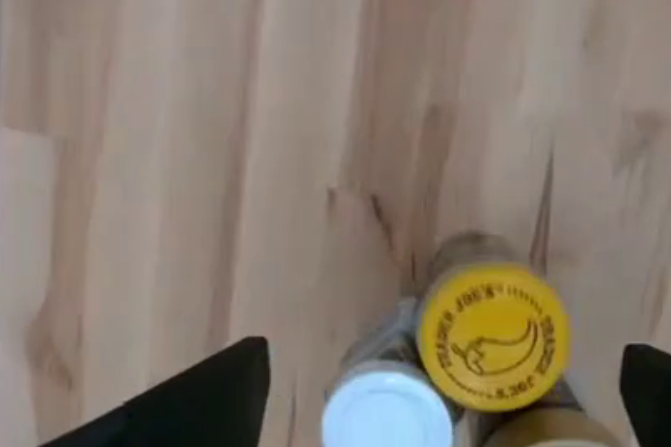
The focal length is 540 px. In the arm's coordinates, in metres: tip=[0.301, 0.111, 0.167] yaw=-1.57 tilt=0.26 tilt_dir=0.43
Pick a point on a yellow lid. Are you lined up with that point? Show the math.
Yellow lid: at (492, 328)
Spot straight below the gripper: (453, 305)
Error right in the image ≈ 0.012 m
Error up in the image ≈ -0.007 m
Image right, in the arm's axes = (cos(yaw), sin(yaw)) = (cos(-1.57), sin(-1.57)) = (0.001, -1.000)
Image up, in the arm's axes = (-sin(yaw), cos(yaw)) = (1.000, 0.001)
Move = error right × image right + error up × image up = 0.012 × (0.001, -1.000) + (-0.007) × (1.000, 0.001) = (-0.007, -0.012) m
New position = tip + move = (0.301, 0.111) + (-0.007, -0.012) = (0.294, 0.099) m
Distance to move = √((-0.007)² + (-0.012)²) = 0.014 m
Lined up (within 0.02 m)? 0.014 < 0.02, so yes
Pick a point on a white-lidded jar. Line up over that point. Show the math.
White-lidded jar: at (389, 416)
Spot straight below the gripper: (453, 305)
Error right in the image ≈ -0.021 m
Error up in the image ≈ -0.038 m
Image right, in the arm's axes = (cos(yaw), sin(yaw)) = (cos(-1.57), sin(-1.57)) = (0.001, -1.000)
Image up, in the arm's axes = (-sin(yaw), cos(yaw)) = (1.000, 0.001)
Move = error right × image right + error up × image up = -0.021 × (0.001, -1.000) + (-0.038) × (1.000, 0.001) = (-0.038, 0.021) m
New position = tip + move = (0.301, 0.111) + (-0.038, 0.021) = (0.263, 0.132) m
Distance to move = √((-0.038)² + 0.021²) = 0.043 m
Lined up before moving (within 0.02 m)? 0.043 ≥ 0.02, so no
